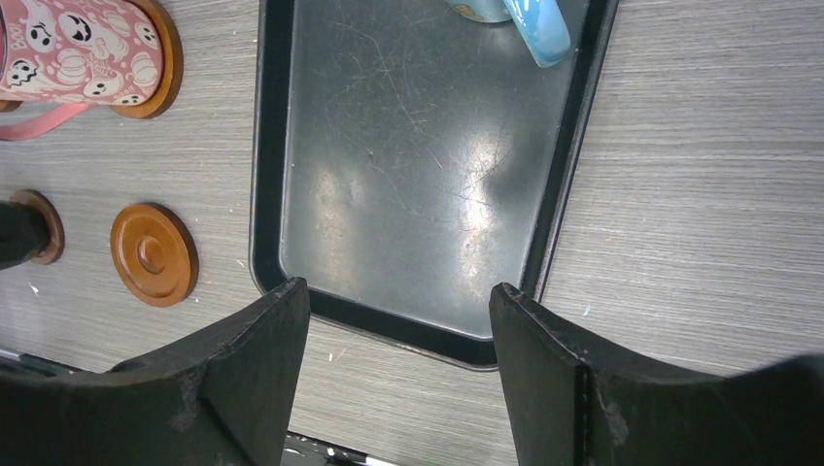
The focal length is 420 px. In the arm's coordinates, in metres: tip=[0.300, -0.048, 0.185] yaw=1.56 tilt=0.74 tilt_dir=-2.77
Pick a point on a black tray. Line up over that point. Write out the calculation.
Black tray: at (419, 131)
Going straight down, the gripper lands at: (477, 218)
Offset right in the picture ≈ -0.046 m
Offset up in the picture ≈ 0.064 m
Picture right, in the arm's axes = (cos(yaw), sin(yaw)) = (cos(1.56), sin(1.56)) = (0.011, 1.000)
Picture up, in the arm's axes = (-sin(yaw), cos(yaw)) = (-1.000, 0.011)
Move = offset right · picture right + offset up · picture up = -0.046 · (0.011, 1.000) + 0.064 · (-1.000, 0.011) = (-0.065, -0.045) m
New position = tip + move = (0.300, -0.048) + (-0.065, -0.045) = (0.235, -0.093) m
Length of the move = √((-0.065)² + (-0.045)²) = 0.079 m
Lined up already (within 0.02 m)? 0.079 ≥ 0.02, so no
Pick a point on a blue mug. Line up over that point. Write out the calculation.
Blue mug: at (544, 26)
Going straight down, the gripper lands at: (477, 218)
Offset right in the picture ≈ 0.043 m
Offset up in the picture ≈ 0.102 m
Picture right, in the arm's axes = (cos(yaw), sin(yaw)) = (cos(1.56), sin(1.56)) = (0.011, 1.000)
Picture up, in the arm's axes = (-sin(yaw), cos(yaw)) = (-1.000, 0.011)
Move = offset right · picture right + offset up · picture up = 0.043 · (0.011, 1.000) + 0.102 · (-1.000, 0.011) = (-0.102, 0.044) m
New position = tip + move = (0.300, -0.048) + (-0.102, 0.044) = (0.198, -0.004) m
Length of the move = √((-0.102)² + 0.044²) = 0.111 m
Lined up already (within 0.02 m)? 0.111 ≥ 0.02, so no
